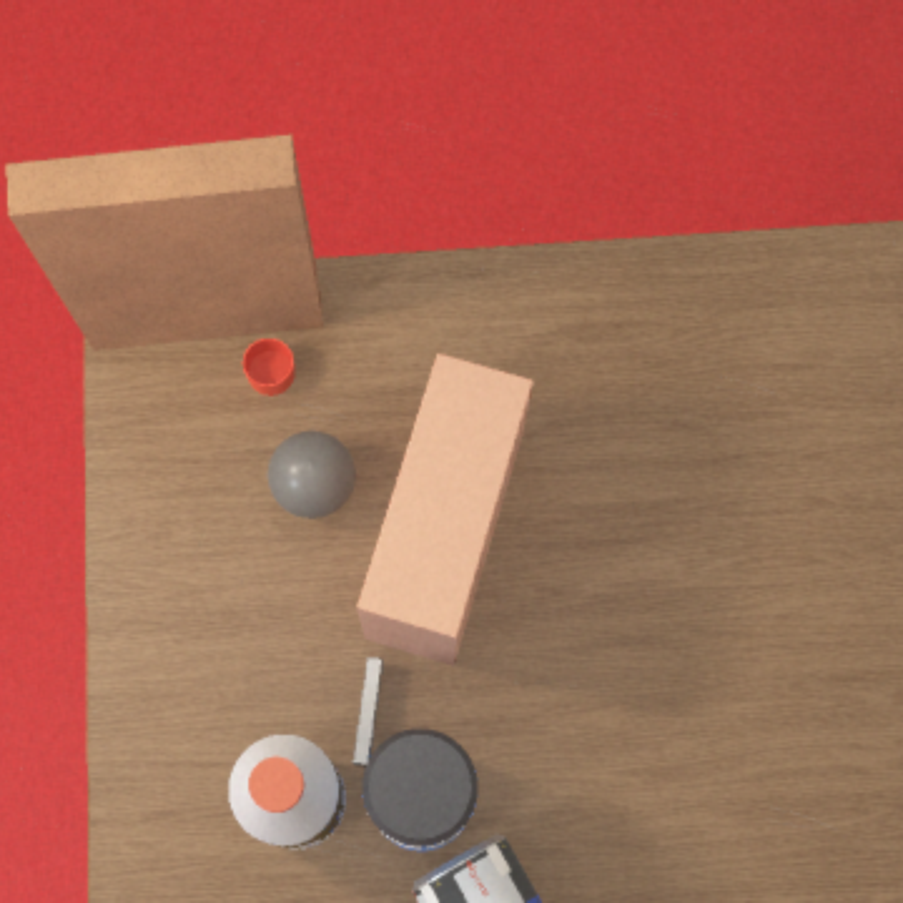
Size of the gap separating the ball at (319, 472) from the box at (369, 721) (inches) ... 4
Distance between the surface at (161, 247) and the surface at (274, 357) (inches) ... 7
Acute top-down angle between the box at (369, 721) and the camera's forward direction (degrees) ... 5
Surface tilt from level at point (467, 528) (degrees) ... 0
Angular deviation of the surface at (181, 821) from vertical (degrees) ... 90
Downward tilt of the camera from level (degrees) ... 75
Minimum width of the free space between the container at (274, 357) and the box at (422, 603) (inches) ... 4
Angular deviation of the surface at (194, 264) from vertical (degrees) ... 0
